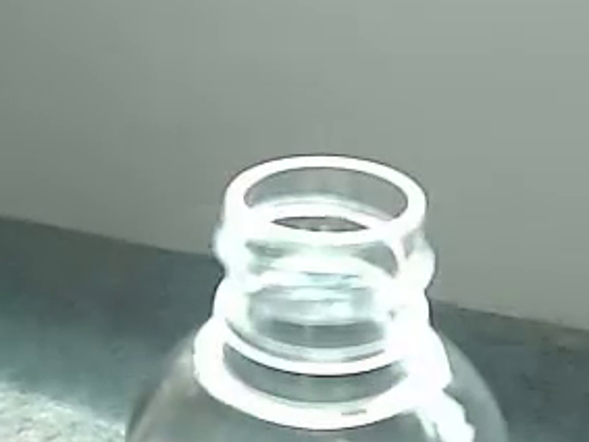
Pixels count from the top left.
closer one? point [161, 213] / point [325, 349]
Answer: Point [325, 349]
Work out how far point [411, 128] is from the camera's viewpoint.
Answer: 48.7 centimetres
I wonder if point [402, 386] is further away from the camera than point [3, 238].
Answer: No
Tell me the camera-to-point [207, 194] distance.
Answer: 55.8 centimetres
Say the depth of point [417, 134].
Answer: 48.7 centimetres
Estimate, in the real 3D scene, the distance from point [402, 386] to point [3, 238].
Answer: 54.6 centimetres
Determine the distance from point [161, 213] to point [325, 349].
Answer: 49.1 centimetres
